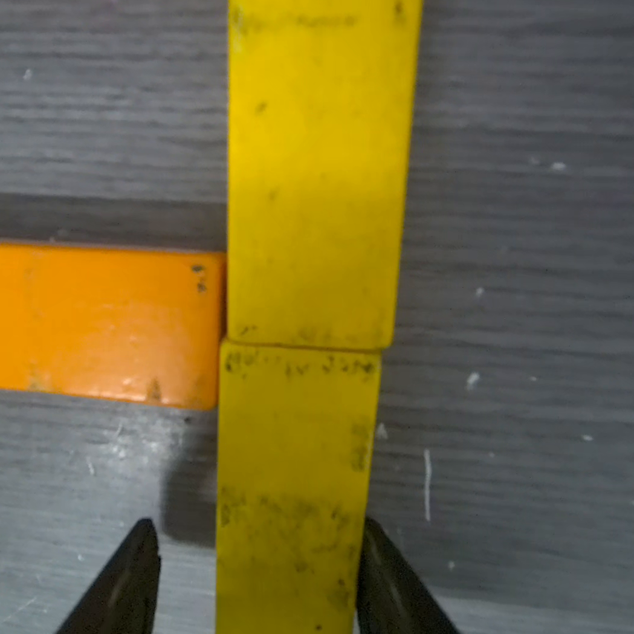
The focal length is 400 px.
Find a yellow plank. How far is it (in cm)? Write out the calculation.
Pixel: (326, 2)
Opposite edges: (229, 141), (408, 145)
Apparent size = sqrt((408 - 229)^2 + (145 - 141)^2) = 179 px
Actual size ≈ 2.8 cm
Distance = focal length * actual size / apparent size = 400 * 2.8 / 179 = 6.3 cm
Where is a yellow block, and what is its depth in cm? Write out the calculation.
Pixel: (298, 397)
Opposite edges: (217, 503), (365, 507)
Apparent size = sqrt((365 - 217)^2 + (507 - 503)^2) = 148 px
Actual size ≈ 2.8 cm
Distance = focal length * actual size / apparent size = 400 * 2.8 / 148 = 7.6 cm
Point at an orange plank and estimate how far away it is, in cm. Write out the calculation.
Pixel: (20, 316)
Opposite edges: (3, 388), (12, 241)
Apparent size = sqrt((12 - 3)^2 + (388 - 241)^2) = 147 px
Actual size ≈ 2.9 cm
Distance = focal length * actual size / apparent size = 400 * 2.9 / 147 = 7.9 cm
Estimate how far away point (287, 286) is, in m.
0.068
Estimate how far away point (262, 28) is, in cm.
6.1
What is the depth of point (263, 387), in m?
0.072
